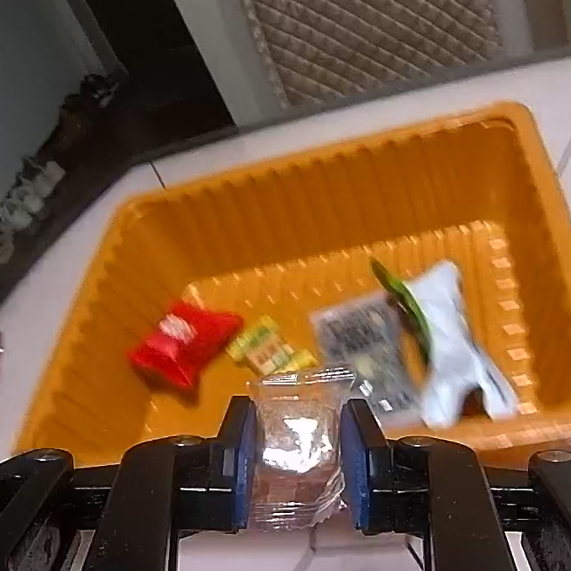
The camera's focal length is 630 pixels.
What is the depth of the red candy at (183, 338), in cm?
37.0
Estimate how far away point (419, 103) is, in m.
0.510
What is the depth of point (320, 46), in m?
1.104
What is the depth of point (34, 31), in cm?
265.2
